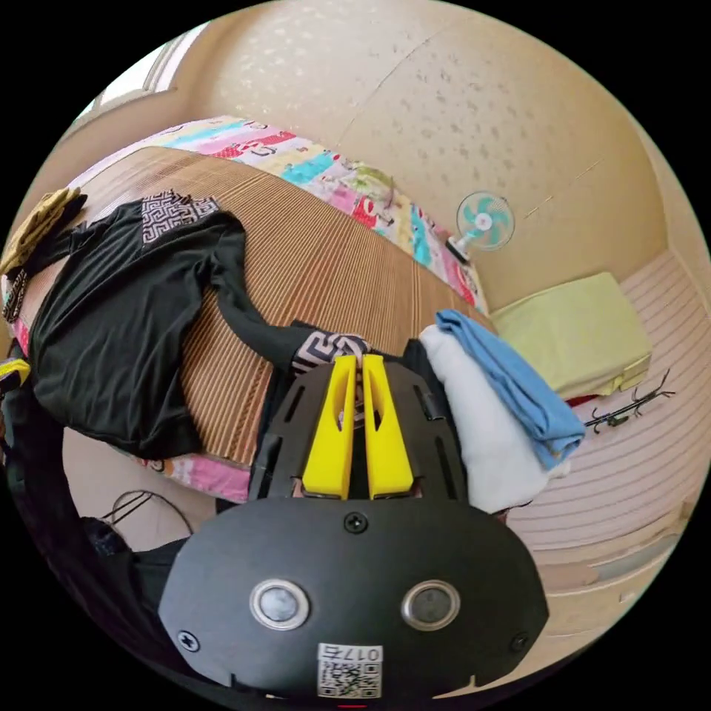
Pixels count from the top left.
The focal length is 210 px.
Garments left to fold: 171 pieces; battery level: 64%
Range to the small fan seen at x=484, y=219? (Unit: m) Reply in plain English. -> The estimated depth of the small fan seen at x=484, y=219 from the camera is 1.019 meters.
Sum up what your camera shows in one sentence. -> My camera shows my gripper over a bed with clothes on a brown mat, in a room with a small fan by the wall.
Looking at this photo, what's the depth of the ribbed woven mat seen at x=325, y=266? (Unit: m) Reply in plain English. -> The ribbed woven mat seen at x=325, y=266 lies at roughly 0.569 meters from the camera.
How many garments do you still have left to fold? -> I have 171 pieces left to fold.
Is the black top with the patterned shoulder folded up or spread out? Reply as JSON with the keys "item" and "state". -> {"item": "black top", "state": "spread out"}
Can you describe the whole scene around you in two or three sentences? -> I'm looking over a bed covered with a brown slatted mat and a colorful printed sheet, with a black long-sleeved top laid out on it. My yellow-tipped gripper is in front, and white and blue fabric lies just to the right of it. Farther back are a small electric fan, a pale green boxy item and a beige wall with a window at the upper left.
